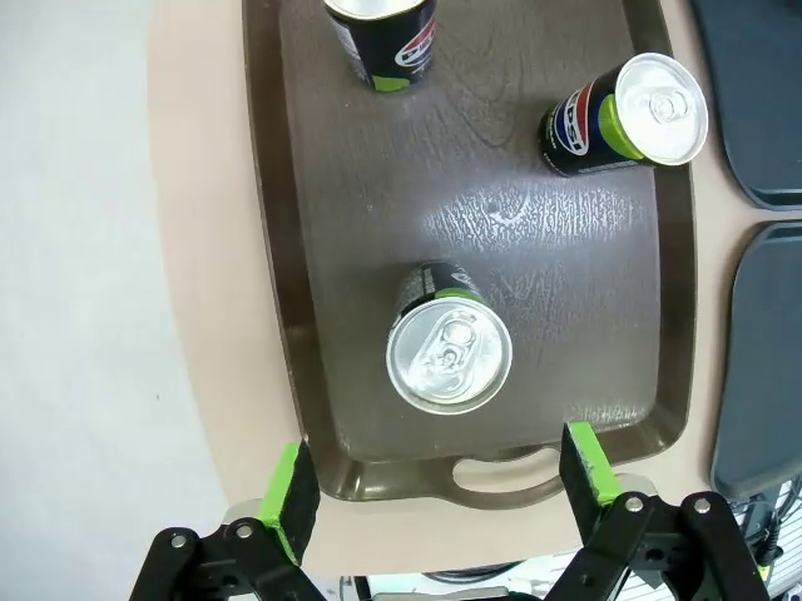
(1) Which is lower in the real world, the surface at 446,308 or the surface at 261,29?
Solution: The surface at 261,29 is lower.
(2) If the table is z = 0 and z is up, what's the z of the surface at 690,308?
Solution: Its height is 18 mm.
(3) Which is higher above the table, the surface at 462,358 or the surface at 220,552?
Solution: It's the surface at 220,552.
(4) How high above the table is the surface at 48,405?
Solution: It's 0 mm up.
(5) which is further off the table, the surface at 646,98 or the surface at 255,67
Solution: The surface at 646,98 is higher.
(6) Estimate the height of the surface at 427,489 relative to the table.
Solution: Its height is 23 mm.
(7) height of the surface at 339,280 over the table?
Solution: Its height is 0 mm.
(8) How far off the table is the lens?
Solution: It's 299 mm up.
